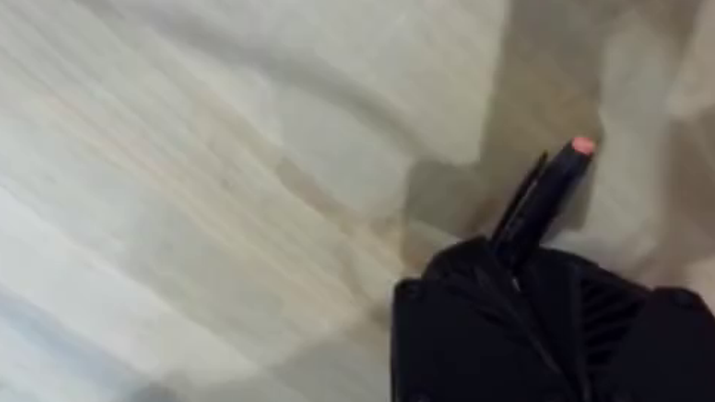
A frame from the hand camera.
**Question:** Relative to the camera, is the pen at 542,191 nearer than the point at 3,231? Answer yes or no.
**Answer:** yes

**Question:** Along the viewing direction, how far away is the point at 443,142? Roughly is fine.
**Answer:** Looks like 20cm.

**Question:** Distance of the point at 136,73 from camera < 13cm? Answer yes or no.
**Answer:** no

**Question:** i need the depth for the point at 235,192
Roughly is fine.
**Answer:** 21cm, roughly.

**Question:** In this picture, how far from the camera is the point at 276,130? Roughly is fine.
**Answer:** The depth is 20cm.

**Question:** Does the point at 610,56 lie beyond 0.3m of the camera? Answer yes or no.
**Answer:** no

